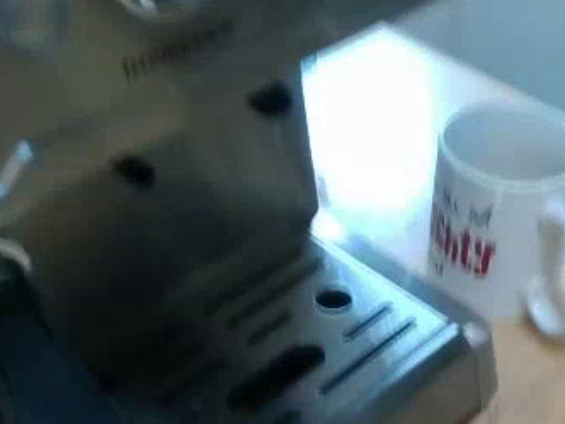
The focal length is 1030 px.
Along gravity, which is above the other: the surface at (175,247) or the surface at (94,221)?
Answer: the surface at (94,221)
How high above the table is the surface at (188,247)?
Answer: 7.7 centimetres
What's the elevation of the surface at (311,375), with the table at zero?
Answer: 5.5 centimetres
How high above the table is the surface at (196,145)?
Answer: 13.0 centimetres
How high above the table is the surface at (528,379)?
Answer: 0.0 centimetres
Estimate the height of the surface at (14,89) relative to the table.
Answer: 25.8 centimetres
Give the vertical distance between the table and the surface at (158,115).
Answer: 23.4 centimetres
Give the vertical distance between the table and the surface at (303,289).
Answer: 5.5 centimetres
